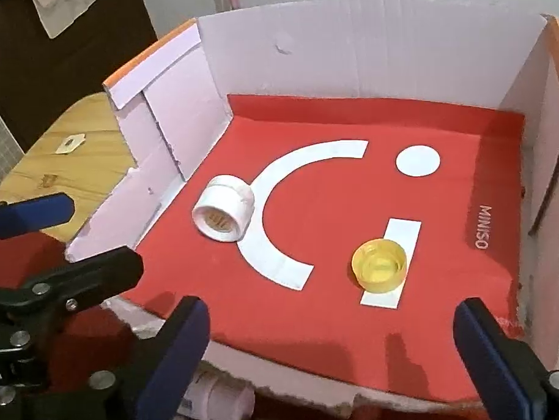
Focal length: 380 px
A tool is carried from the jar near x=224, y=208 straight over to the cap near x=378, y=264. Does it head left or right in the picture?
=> right
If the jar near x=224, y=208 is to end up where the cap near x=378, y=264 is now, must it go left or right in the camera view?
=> right
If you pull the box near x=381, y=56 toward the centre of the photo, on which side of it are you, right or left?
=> left
